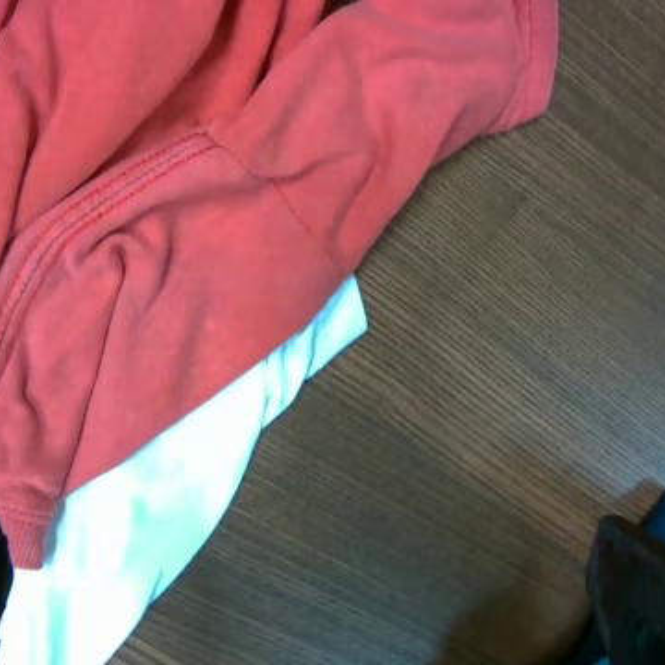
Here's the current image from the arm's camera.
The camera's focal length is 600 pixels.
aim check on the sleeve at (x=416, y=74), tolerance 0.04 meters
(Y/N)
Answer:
N
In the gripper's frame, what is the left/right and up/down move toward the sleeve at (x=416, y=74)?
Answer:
right: 0.037 meters; up: 0.062 meters
